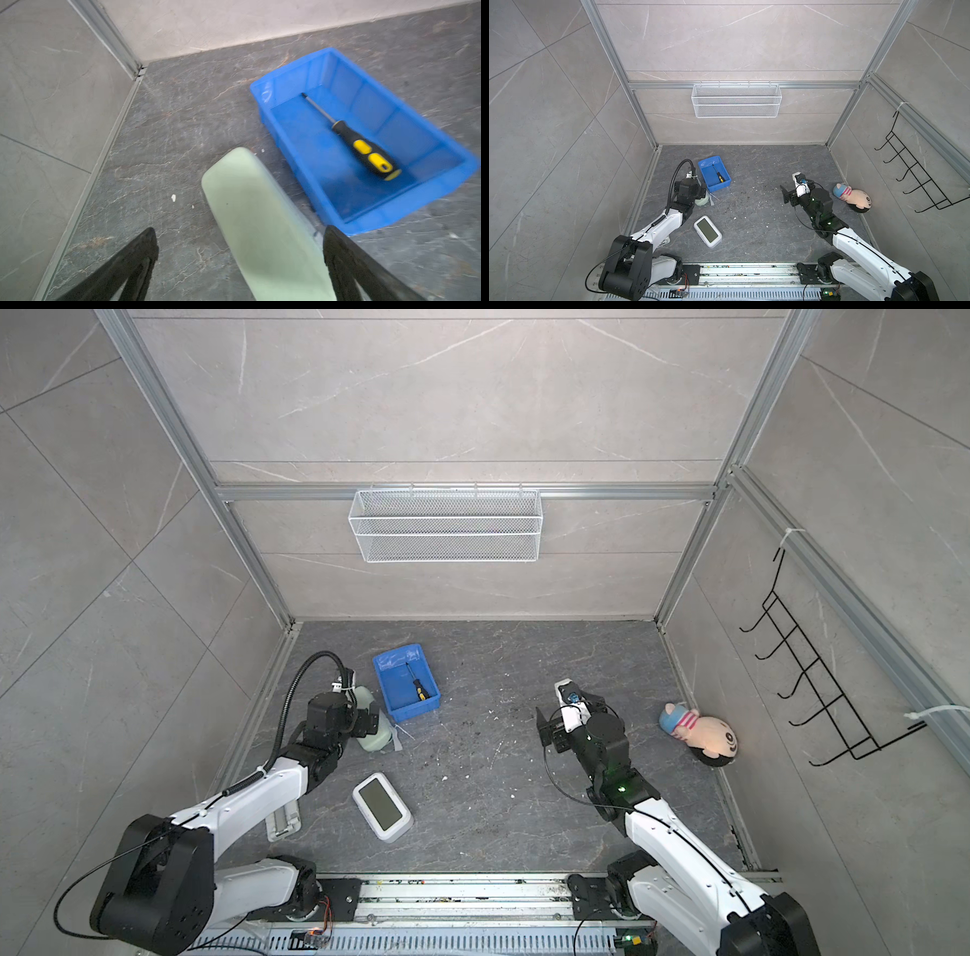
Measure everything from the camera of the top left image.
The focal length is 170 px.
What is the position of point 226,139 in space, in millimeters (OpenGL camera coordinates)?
(-23, 10, -277)

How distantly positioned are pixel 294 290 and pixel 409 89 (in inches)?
12.17

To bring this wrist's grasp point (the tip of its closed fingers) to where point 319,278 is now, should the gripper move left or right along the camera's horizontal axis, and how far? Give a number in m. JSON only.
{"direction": "right", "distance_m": 0.067}

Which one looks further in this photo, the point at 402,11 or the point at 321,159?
the point at 402,11

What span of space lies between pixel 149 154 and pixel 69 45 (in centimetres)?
27.3

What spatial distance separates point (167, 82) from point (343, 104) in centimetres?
36.2

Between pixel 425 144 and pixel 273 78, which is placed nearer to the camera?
pixel 425 144

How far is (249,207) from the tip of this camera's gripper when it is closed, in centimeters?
8.3

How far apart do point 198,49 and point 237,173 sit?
375 mm

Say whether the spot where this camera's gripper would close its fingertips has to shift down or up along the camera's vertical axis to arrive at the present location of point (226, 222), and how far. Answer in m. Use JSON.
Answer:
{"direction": "down", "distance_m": 0.025}

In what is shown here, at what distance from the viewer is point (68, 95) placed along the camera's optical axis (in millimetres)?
331

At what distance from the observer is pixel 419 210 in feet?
0.592

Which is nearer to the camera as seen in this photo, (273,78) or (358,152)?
(358,152)

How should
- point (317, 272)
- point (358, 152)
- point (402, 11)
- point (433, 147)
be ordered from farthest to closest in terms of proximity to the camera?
point (402, 11) > point (358, 152) > point (433, 147) > point (317, 272)

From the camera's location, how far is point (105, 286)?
0.062 metres

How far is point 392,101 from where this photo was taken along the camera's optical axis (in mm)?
184

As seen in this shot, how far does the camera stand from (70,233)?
0.273 meters

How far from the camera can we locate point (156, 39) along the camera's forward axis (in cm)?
42.3

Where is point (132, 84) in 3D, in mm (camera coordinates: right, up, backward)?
(-303, 160, -475)

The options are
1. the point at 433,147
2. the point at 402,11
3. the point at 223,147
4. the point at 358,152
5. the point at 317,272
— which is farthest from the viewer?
the point at 402,11

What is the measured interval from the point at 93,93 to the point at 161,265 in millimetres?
379

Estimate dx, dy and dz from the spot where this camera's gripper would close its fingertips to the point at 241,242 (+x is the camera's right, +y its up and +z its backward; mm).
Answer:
(2, -37, -72)

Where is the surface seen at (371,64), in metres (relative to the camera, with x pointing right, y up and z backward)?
(0.232, 0.134, -0.296)

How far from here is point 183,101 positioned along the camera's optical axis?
347 mm

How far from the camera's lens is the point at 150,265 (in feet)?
0.293

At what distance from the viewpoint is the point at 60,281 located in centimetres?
22.5

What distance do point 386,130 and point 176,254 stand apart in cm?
29.6
